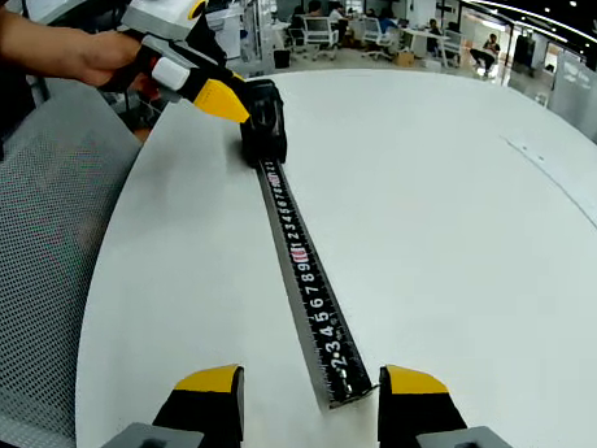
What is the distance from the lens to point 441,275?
18.0 centimetres

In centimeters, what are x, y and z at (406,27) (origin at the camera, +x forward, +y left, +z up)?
(379.4, -190.9, 361.4)

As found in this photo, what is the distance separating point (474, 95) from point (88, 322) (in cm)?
79.8

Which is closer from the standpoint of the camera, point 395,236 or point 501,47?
point 395,236

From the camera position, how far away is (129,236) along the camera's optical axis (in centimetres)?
22.5

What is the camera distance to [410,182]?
0.853 ft

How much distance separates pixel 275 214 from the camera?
0.729 feet

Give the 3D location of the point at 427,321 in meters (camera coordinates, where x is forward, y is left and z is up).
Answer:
(0.156, -0.083, -0.063)

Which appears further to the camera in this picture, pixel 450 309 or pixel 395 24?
pixel 395 24

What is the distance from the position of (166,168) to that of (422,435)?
13.67 inches

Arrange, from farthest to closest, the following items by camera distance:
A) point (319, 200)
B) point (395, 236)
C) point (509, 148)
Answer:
point (509, 148) → point (319, 200) → point (395, 236)

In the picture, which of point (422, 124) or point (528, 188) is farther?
point (422, 124)

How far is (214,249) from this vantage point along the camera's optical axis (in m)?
0.209

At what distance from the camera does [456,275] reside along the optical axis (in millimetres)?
178

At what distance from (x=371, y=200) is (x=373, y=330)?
124 millimetres

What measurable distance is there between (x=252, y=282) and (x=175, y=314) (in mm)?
60

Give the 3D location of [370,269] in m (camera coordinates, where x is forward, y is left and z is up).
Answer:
(0.189, -0.051, -0.032)

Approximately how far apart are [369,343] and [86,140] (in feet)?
1.274

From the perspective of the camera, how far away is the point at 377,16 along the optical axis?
4.041 meters

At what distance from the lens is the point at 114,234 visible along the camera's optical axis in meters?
0.229

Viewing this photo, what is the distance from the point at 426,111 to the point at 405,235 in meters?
0.314

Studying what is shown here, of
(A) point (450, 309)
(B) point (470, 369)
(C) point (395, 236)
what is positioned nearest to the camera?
(B) point (470, 369)

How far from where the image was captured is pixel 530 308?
149mm
